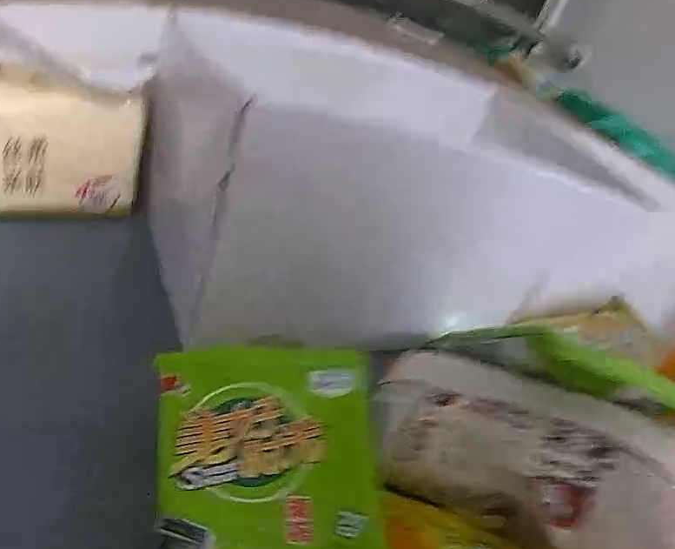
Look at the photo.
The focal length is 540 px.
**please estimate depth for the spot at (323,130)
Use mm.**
That's 183 millimeters.

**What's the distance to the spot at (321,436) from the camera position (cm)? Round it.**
The depth is 16 centimeters.

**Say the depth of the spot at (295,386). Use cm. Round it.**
Somewhere near 18 centimeters.

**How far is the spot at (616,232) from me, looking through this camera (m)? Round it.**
Roughly 0.29 meters from the viewpoint.

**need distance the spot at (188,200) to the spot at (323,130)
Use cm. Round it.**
About 7 centimeters.

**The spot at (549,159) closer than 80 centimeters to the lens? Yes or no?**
yes

